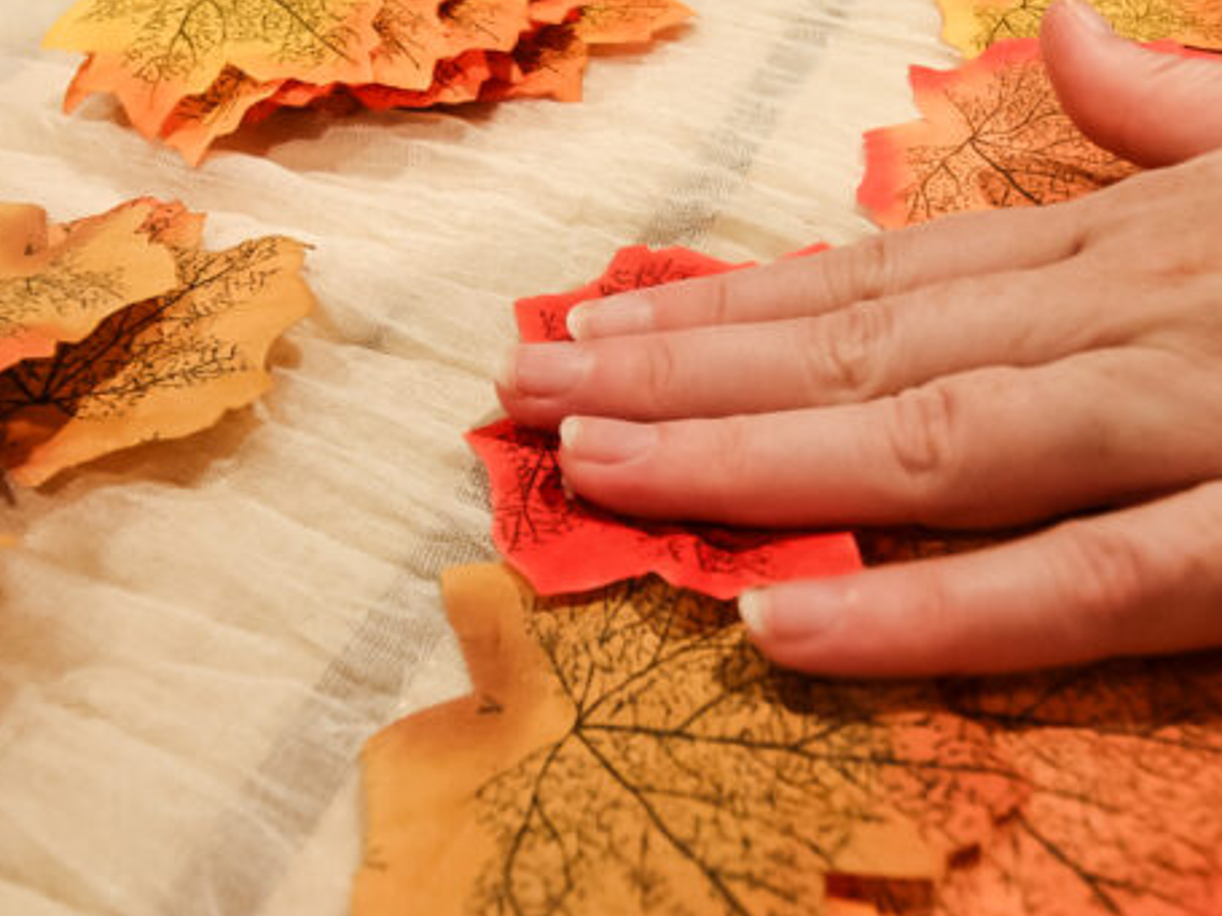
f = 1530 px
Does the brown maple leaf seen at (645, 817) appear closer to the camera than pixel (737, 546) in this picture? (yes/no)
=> Yes
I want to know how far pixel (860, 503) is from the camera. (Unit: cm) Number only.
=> 17.4
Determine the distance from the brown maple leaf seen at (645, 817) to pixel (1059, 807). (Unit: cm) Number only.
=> 4.2
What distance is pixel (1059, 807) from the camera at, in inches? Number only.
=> 6.1
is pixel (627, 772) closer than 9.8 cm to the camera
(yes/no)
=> No
